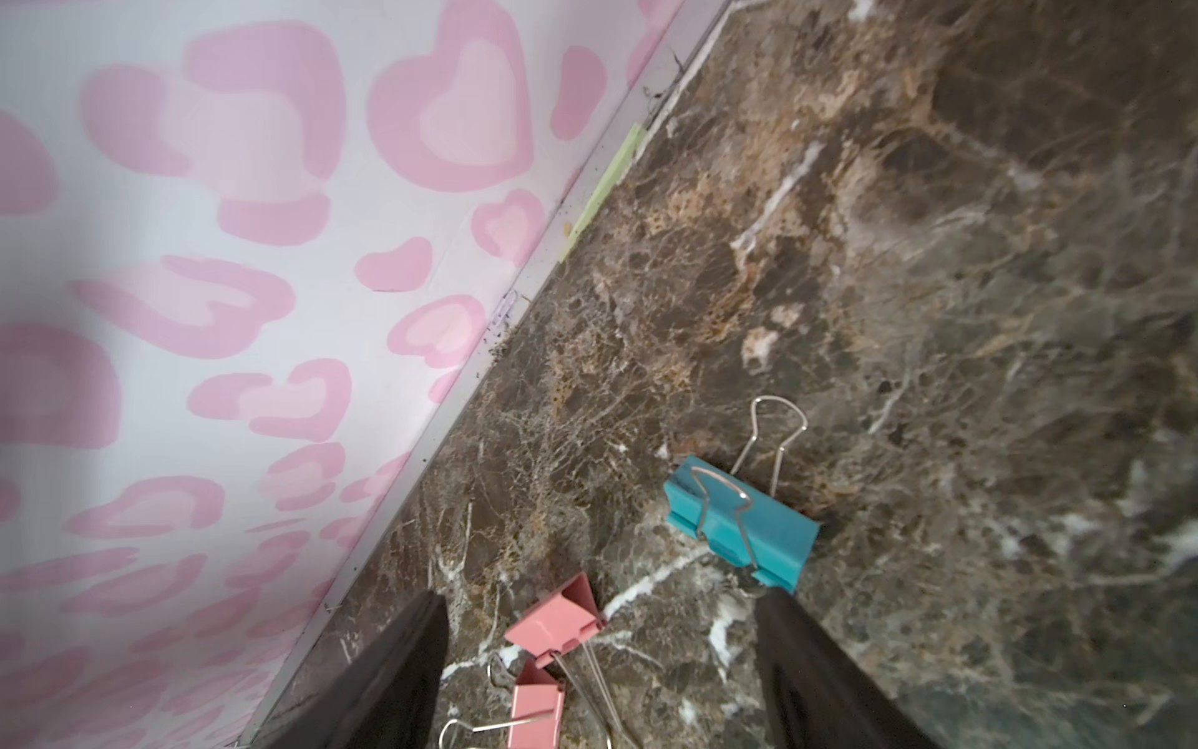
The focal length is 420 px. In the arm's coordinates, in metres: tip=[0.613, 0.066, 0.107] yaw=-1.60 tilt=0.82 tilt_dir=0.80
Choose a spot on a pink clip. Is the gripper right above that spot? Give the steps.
Pink clip: pixel (563, 620)
Going straight down, the gripper lands at: (719, 536)
Error right in the image ~ -0.079 m
Error up in the image ~ -0.052 m
Image right, in the arm's axes = (cos(yaw), sin(yaw)) = (cos(-1.60), sin(-1.60)) = (-0.029, -1.000)
Image up, in the arm's axes = (-sin(yaw), cos(yaw)) = (1.000, -0.029)
Move = error right * image right + error up * image up = -0.079 * (-0.029, -1.000) + (-0.052) * (1.000, -0.029) = (-0.050, 0.081) m
New position = tip + move = (0.613, 0.066) + (-0.050, 0.081) = (0.563, 0.147) m
Distance to move = sqrt((-0.050)**2 + 0.081**2) = 0.095 m
Lined up (within 0.02 m)? 0.095 >= 0.02, so no
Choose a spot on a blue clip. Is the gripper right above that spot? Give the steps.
Blue clip: pixel (750, 528)
Going straight down, the gripper lands at: (719, 536)
Error right in the image ~ 0.011 m
Error up in the image ~ 0.004 m
Image right, in the arm's axes = (cos(yaw), sin(yaw)) = (cos(-1.60), sin(-1.60)) = (-0.029, -1.000)
Image up, in the arm's axes = (-sin(yaw), cos(yaw)) = (1.000, -0.029)
Move = error right * image right + error up * image up = 0.011 * (-0.029, -1.000) + 0.004 * (1.000, -0.029) = (0.004, -0.011) m
New position = tip + move = (0.613, 0.066) + (0.004, -0.011) = (0.617, 0.055) m
Distance to move = sqrt(0.004**2 + (-0.011)**2) = 0.012 m
Lined up (within 0.02 m)? 0.012 < 0.02, so yes
